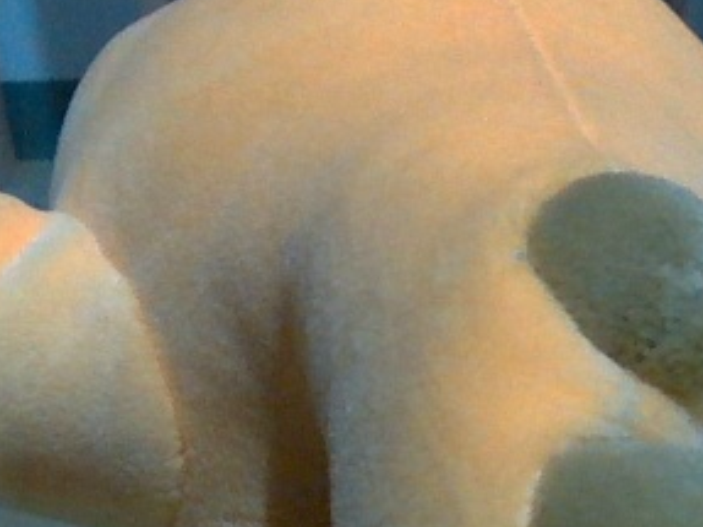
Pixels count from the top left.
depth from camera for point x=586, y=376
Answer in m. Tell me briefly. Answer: In this image, the depth of point x=586, y=376 is roughly 0.064m.
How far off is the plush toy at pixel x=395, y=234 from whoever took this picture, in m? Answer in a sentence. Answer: The distance between the camera and the plush toy at pixel x=395, y=234 comes out to 0.081m.
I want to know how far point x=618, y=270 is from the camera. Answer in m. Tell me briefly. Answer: The range from the camera to point x=618, y=270 is 0.065m.
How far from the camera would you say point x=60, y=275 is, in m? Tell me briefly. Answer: The distance between the lens and point x=60, y=275 is 0.121m.
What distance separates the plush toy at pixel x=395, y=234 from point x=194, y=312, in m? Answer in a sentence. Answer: Point x=194, y=312 lies at a distance from the plush toy at pixel x=395, y=234 of about 0.041m.
